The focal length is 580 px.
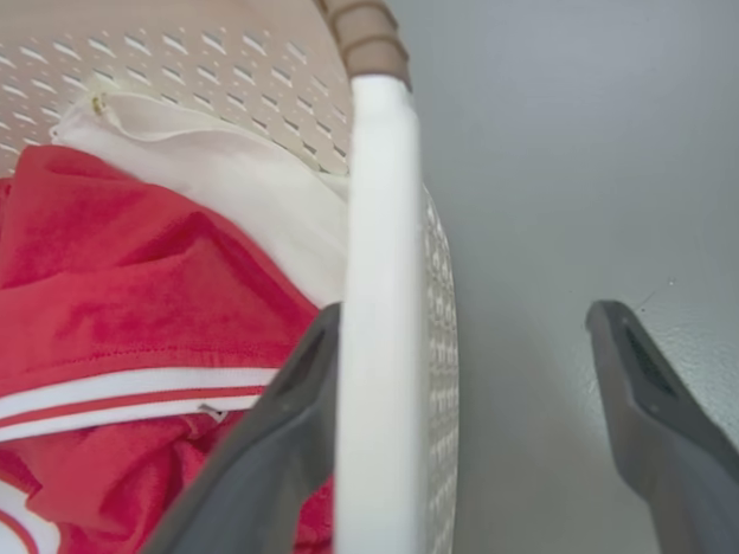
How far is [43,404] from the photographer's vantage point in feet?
0.56

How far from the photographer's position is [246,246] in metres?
0.19

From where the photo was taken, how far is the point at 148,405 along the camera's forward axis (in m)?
0.17

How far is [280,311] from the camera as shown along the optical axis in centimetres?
19.0

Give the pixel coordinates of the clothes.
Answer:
[85,311]

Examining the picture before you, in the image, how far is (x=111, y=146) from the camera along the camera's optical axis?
18.8cm

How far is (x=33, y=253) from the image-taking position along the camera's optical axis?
0.613 ft

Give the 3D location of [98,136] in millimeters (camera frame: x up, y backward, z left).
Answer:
(43, -187, 81)

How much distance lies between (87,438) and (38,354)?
1.08 inches

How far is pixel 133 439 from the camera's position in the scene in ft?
0.56

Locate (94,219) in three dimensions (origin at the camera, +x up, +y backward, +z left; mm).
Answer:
(18, -188, 83)

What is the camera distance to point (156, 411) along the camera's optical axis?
170 millimetres
